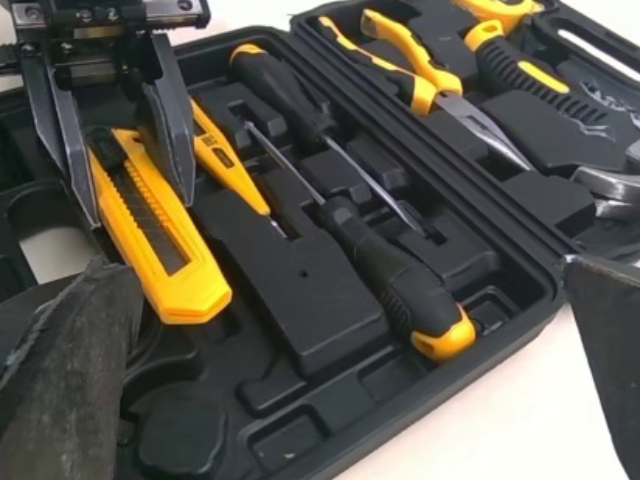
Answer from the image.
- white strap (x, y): No white strap visible.
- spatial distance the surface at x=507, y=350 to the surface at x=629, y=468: 14 cm.
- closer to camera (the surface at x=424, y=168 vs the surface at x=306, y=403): The surface at x=306, y=403.
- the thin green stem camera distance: No thin green stem visible.
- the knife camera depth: 22 cm.
